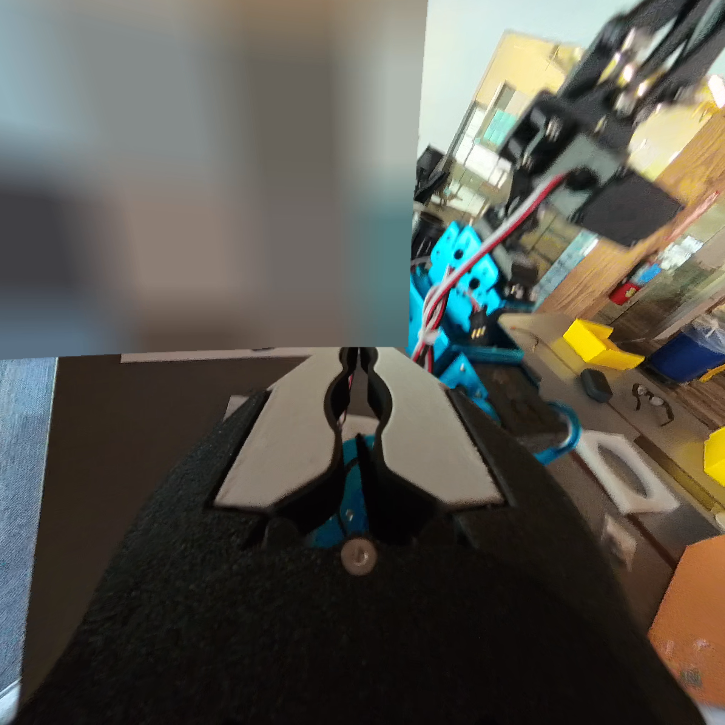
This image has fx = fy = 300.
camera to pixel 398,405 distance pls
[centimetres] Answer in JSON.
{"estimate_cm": 8.9}
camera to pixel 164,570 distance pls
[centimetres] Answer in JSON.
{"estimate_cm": 5.3}
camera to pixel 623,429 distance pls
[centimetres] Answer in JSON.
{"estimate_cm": 109.2}
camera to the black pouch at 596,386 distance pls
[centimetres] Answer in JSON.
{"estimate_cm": 115.5}
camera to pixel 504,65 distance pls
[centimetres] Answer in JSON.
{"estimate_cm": 402.8}
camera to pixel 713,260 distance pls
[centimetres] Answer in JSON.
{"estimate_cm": 337.3}
